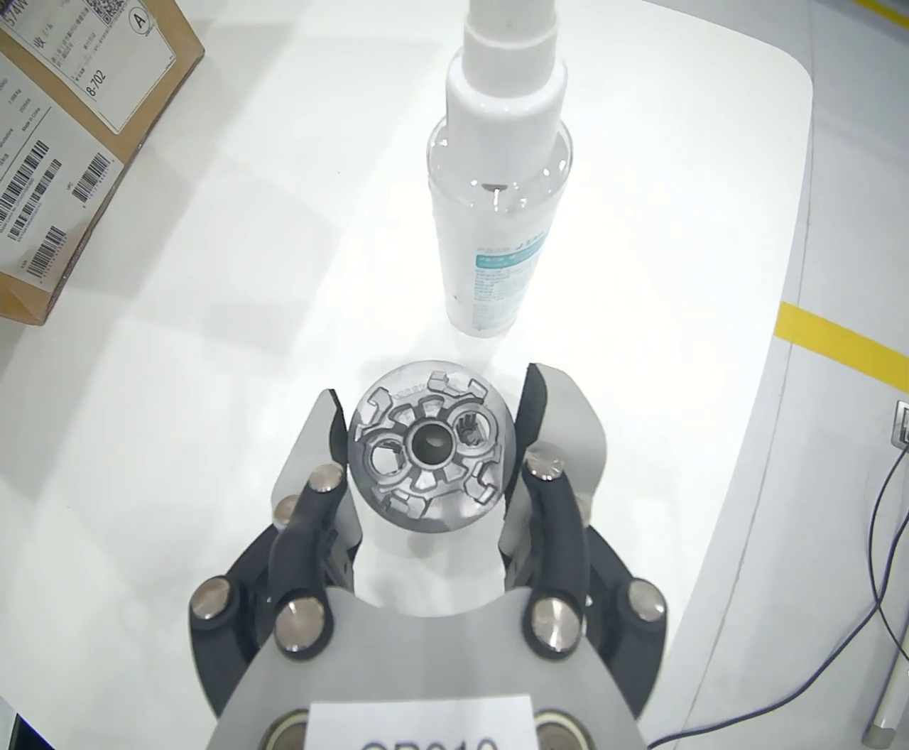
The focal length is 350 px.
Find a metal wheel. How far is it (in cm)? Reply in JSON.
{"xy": [429, 444], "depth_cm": 10.6}
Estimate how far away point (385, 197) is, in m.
0.197
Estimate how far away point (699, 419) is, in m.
0.161
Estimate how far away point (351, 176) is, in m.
0.202
